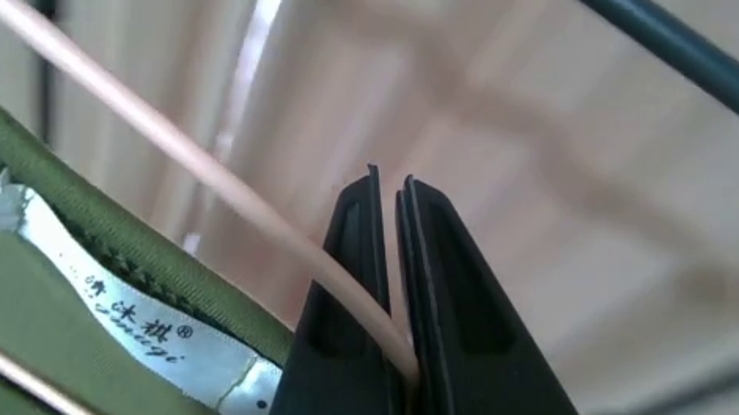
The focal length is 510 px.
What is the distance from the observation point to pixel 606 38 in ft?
1.806

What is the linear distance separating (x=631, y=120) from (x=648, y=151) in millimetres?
46

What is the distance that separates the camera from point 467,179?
726 mm

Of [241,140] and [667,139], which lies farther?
[241,140]

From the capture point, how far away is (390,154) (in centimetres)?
74.4

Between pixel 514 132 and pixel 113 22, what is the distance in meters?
0.642

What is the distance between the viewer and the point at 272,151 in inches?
32.43

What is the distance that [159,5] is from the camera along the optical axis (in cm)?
68.9

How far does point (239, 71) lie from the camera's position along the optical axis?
0.748 metres

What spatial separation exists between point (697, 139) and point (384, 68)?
37.1 cm

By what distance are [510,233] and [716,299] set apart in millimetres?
282

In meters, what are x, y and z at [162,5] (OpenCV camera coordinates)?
(-0.278, -0.272, 0.685)

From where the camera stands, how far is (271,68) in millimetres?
729

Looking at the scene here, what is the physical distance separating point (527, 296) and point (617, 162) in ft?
0.878

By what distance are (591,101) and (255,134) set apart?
0.489m

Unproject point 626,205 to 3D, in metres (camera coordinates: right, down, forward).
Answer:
(0.326, -0.002, 0.655)

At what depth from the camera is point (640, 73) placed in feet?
1.831

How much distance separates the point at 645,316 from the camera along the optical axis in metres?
0.753

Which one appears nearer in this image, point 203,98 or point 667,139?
point 667,139

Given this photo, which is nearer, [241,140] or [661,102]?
[661,102]

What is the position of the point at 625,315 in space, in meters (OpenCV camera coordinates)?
(0.379, 0.160, 0.763)
